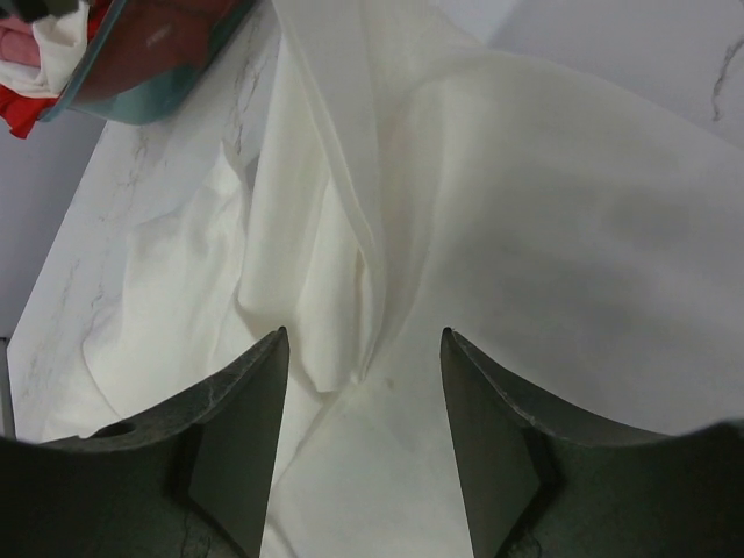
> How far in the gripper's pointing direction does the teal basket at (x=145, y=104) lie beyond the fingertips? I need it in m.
0.238 m
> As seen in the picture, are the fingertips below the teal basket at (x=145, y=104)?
yes
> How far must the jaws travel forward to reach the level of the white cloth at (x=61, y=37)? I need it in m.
0.187 m
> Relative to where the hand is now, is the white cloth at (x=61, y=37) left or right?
left
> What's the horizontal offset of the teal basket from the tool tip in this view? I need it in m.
0.164 m left
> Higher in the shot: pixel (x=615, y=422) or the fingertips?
the fingertips
